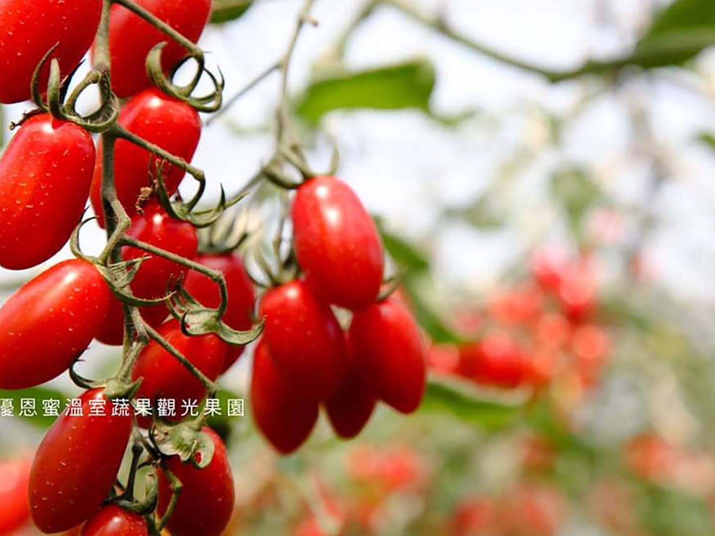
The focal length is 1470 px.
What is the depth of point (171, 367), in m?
0.369
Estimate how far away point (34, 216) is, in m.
0.366
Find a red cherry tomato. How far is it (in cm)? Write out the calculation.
Location: (153, 267)
Opposite edges: (116, 345), (171, 217)
Span in the image = √((171 - 116)² + (345 - 217)²) = 139 px
Actual span ≈ 3.6 cm
Distance = focal length · actual span / span in the image = 1470 · 3.6 / 139 = 38.1 cm
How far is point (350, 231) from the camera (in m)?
0.415
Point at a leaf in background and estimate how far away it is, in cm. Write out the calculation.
Location: (370, 90)
Opposite edges: (297, 106), (433, 79)
Span in the image = √((433 - 297)² + (106 - 79)²) = 139 px
Actual span ≈ 5.6 cm
Distance = focal length · actual span / span in the image = 1470 · 5.6 / 139 = 59.2 cm
